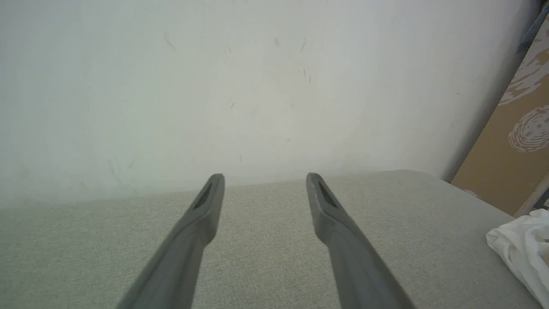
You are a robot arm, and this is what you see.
> How much further away from here is the white wall @ (215,86) than the spot at pixel (278,294) in cm?
21.9 centimeters.
> 30 centimeters: is the spot at pixel (161,182) farther than that from the camera? Write 1 for yes and 0 for no.
1
> Does the camera see the spot at pixel (389,230) from a shorter distance than the spot at pixel (59,147)? Write 1 for yes and 0 for no.
1
> Pick the farther one: the spot at pixel (159,201) or the spot at pixel (359,67).
The spot at pixel (359,67).
> Tell me the distance between the camera and the spot at pixel (112,37). Use cm.
33.4 centimeters.
> Could you tell me how far apart the spot at pixel (359,67) and the white wall @ (215,86) really are in cm?
35.9 centimeters.
> I'm wondering how far the spot at pixel (161,182) is from the spot at pixel (278,294). Use cm.
38.2 centimeters.
> Work out how far the spot at pixel (159,201) is from the spot at pixel (389,230). Use cm.
35.6 centimeters.
